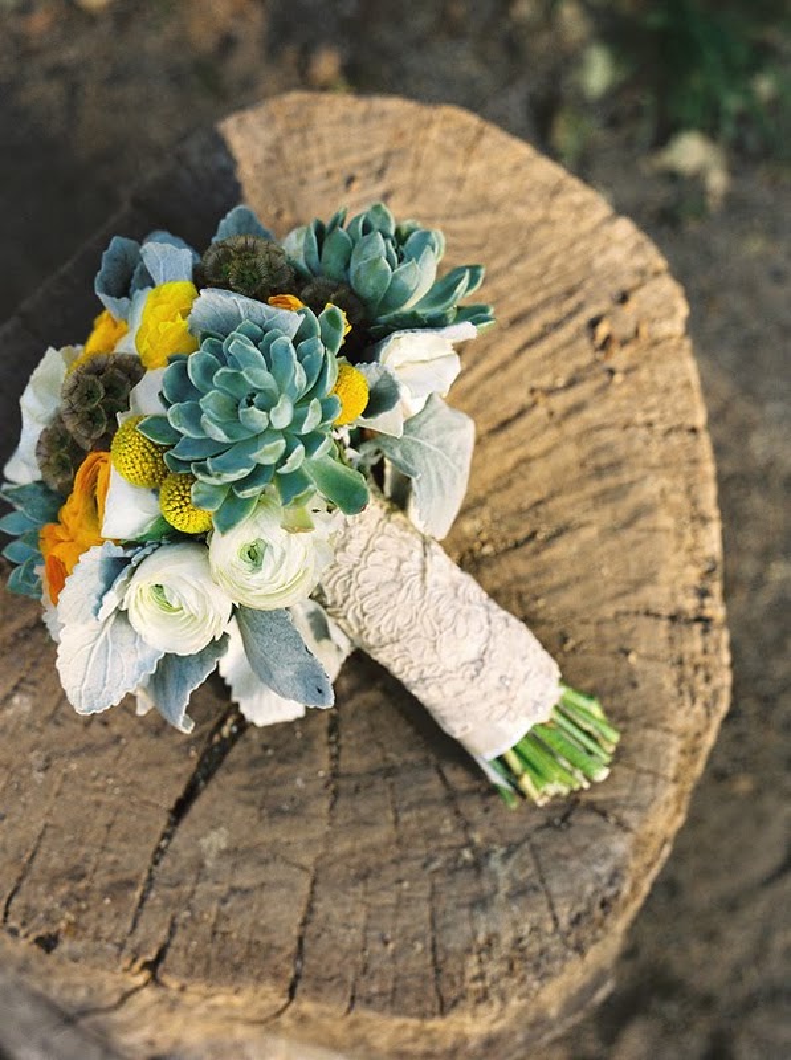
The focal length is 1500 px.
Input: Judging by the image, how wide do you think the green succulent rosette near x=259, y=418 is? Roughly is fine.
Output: 100 mm.
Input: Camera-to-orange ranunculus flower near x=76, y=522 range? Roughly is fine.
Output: 694 mm.
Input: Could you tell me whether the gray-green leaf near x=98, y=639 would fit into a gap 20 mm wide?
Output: No.
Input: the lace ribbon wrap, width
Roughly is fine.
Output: 64 mm.
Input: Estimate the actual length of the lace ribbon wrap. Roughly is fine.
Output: 142 mm.
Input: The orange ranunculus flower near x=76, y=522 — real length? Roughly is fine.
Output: 71 mm.
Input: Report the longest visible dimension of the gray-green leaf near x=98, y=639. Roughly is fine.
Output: 73 mm.
